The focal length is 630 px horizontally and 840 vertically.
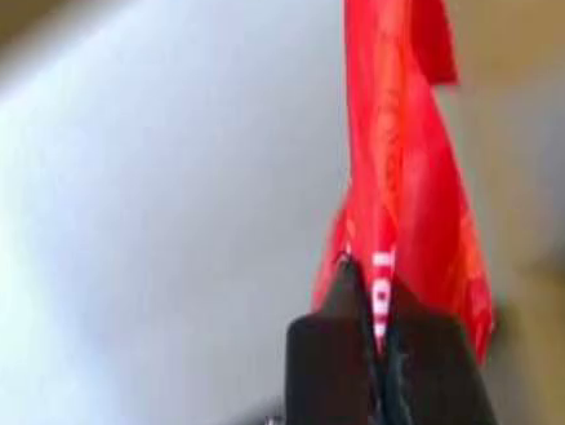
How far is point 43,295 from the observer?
3.474ft

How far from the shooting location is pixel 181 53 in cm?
92.6

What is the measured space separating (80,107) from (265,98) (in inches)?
10.98

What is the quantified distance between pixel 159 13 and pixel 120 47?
7.1 cm

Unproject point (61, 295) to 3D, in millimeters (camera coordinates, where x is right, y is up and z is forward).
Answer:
(-368, -105, 1054)

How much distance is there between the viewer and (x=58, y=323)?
1.069 m

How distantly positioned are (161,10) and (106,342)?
0.427m

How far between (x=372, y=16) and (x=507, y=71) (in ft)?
0.900

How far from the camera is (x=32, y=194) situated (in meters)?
1.013

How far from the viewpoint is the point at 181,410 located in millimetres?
1076

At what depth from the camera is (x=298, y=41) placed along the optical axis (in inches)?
35.48

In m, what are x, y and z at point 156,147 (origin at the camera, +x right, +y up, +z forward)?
(-0.188, 0.071, 0.968)

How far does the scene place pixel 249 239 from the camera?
984 mm

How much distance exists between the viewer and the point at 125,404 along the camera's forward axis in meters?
1.091

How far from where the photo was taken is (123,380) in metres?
1.080

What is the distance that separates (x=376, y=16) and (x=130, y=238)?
36.02 inches

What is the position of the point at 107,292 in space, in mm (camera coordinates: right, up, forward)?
(-287, -101, 1041)

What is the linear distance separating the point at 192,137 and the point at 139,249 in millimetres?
170
